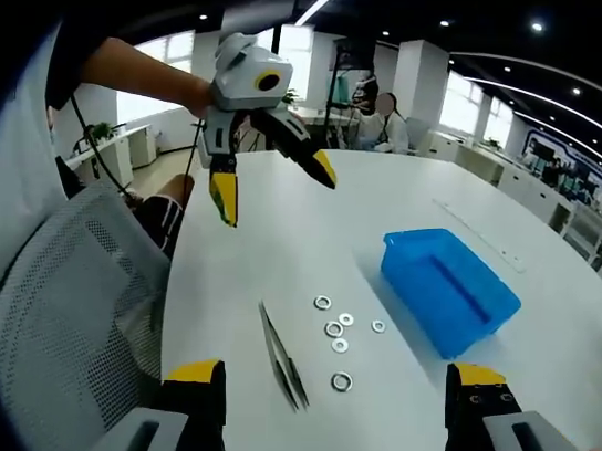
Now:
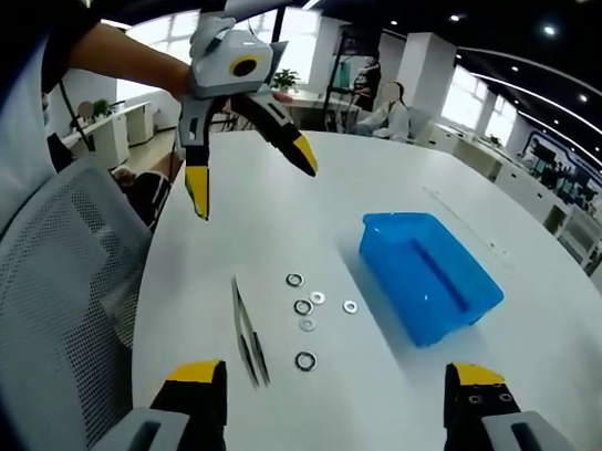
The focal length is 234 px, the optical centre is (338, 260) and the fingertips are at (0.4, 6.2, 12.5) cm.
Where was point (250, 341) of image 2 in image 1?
[285, 366]
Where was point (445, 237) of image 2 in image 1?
[462, 250]
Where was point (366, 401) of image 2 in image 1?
[402, 416]
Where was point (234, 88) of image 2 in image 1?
[257, 103]
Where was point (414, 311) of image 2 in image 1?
[439, 325]
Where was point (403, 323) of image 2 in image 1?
[429, 338]
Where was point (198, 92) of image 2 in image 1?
[223, 104]
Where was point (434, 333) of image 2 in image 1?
[459, 345]
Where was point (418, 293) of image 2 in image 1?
[441, 308]
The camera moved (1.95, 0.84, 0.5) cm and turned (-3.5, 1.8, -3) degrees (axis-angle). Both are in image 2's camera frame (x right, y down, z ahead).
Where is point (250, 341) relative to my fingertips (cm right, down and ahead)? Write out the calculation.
Same point in image 1: (285, 366)
Lens distortion: too large to triangulate
Estimated depth ≈ 19.0 cm
Right of the camera ≈ -7.9 cm
Down from the camera ≈ 7.3 cm
Offset = (right, down, depth) - fingertips = (-7.9, 7.3, 19.0) - (0.4, 6.2, 12.5) = (-8.3, 1.1, 6.5) cm
Between the fingers? no
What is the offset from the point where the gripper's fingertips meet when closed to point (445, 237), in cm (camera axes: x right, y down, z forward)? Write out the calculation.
Same point in image 1: (462, 250)
Lens distortion: too large to triangulate
Estimated depth ≈ 30.3 cm
Right of the camera ≈ 15.0 cm
Down from the camera ≈ -3.3 cm
Offset = (right, down, depth) - fingertips = (15.0, -3.3, 30.3) - (0.4, 6.2, 12.5) = (14.6, -9.5, 17.8) cm
Between the fingers? no
